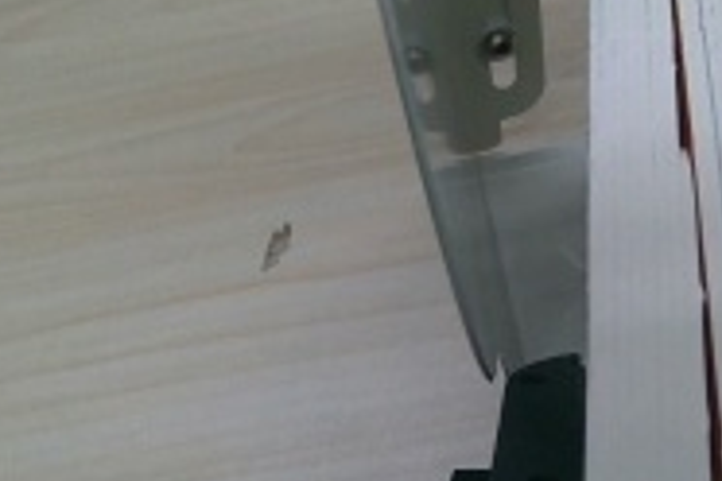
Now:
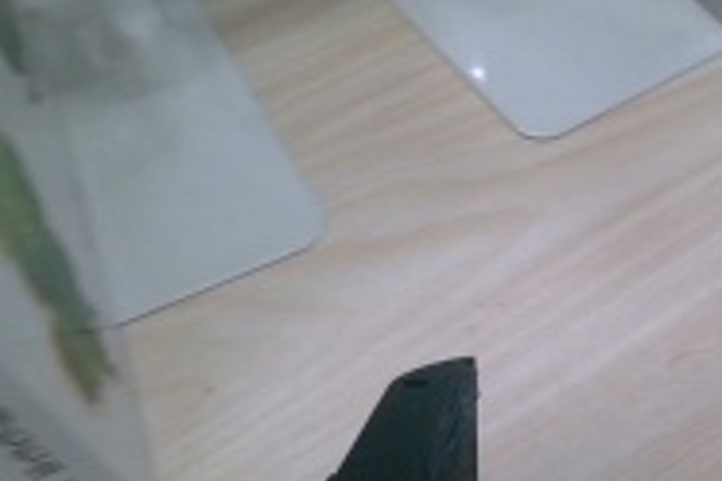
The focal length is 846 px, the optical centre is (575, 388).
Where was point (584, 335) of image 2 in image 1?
out of view
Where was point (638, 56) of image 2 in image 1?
out of view
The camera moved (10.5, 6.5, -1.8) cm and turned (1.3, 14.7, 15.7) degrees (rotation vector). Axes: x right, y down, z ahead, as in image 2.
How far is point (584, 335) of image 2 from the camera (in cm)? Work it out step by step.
Match in image 1: out of view, so can't triangulate
Depth by eye ≈ 21.7 cm
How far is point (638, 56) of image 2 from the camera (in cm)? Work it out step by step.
Match in image 1: out of view, so can't triangulate
Depth by eye ≈ 26.8 cm
